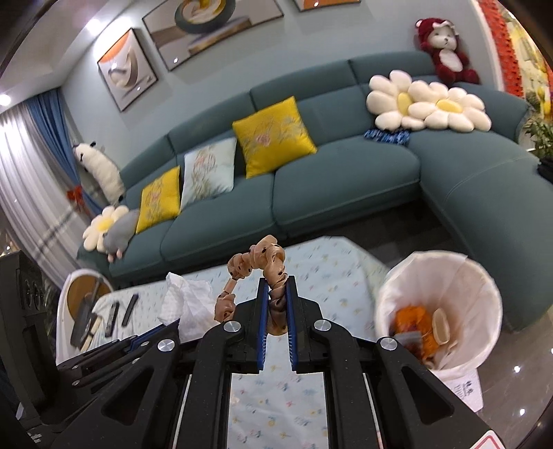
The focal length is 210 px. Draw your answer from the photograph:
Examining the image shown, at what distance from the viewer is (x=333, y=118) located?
1.155 m

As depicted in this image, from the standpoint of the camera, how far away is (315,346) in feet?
0.236

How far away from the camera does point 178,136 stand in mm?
1390

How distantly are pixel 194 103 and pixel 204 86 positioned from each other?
152 millimetres

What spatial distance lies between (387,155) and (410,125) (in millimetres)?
370

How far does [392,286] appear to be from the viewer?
0.350 metres

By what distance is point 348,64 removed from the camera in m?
1.047

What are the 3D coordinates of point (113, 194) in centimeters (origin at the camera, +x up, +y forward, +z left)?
(37.9, 164.9, 163.9)

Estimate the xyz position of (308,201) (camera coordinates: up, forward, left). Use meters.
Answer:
(0.129, 0.882, -0.127)

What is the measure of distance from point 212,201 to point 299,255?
78.0cm

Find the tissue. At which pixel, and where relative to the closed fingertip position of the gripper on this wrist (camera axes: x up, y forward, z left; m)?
(185, 301), offset (-0.013, 0.011, 0.068)

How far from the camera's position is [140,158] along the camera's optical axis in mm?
1485

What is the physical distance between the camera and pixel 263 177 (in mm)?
1168

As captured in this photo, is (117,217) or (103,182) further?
(103,182)

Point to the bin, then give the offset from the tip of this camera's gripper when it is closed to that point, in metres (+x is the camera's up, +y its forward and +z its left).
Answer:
(446, 287), offset (-0.087, 0.233, -0.379)

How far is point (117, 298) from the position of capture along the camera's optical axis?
2.439ft

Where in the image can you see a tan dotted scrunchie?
(263, 263)

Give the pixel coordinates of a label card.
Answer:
[467,390]

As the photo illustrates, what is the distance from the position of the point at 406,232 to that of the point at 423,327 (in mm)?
716

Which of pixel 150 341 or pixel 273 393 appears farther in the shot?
pixel 273 393

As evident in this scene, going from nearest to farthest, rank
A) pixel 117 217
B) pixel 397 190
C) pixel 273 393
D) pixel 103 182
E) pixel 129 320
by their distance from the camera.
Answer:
pixel 273 393 < pixel 129 320 < pixel 397 190 < pixel 117 217 < pixel 103 182
